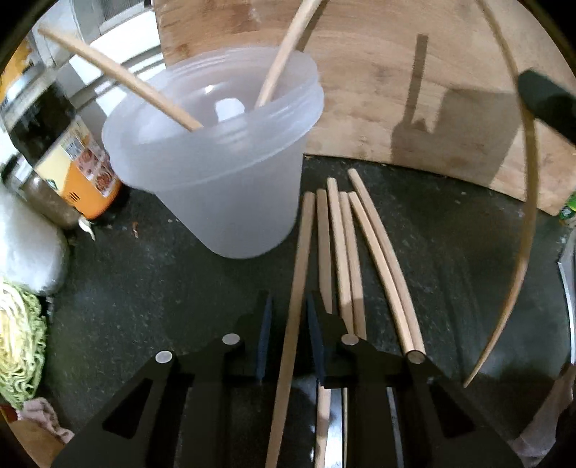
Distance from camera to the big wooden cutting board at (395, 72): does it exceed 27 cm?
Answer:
No.
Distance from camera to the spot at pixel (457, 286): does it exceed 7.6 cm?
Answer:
Yes.
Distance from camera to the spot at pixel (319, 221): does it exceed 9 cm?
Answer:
Yes.
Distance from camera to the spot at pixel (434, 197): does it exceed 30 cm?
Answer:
No.
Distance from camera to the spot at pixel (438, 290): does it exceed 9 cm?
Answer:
Yes.
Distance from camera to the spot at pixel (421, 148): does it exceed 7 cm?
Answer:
Yes.
